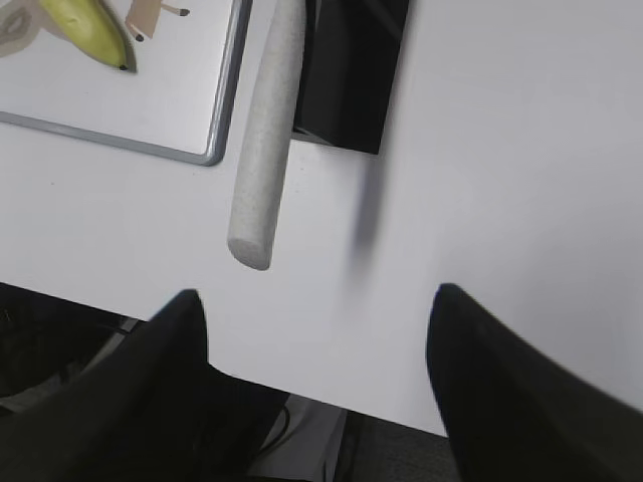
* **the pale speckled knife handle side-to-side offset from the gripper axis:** 1.9 centimeters to the left.
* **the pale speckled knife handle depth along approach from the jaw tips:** 10.7 centimeters.
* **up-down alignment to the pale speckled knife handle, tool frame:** 2.2 centimeters up.
